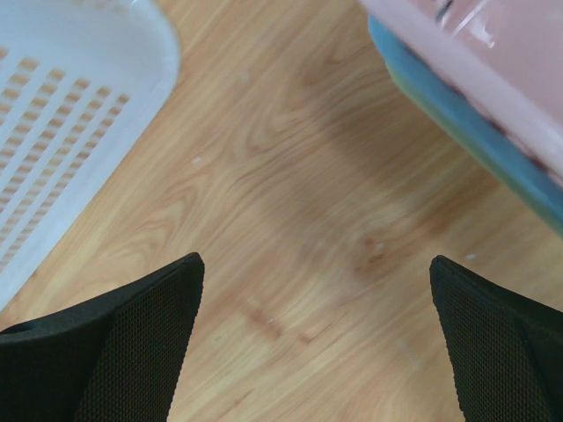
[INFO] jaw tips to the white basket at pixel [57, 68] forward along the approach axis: 11 cm
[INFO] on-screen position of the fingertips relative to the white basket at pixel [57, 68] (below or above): Below
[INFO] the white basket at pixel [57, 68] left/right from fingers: Left: 14 cm
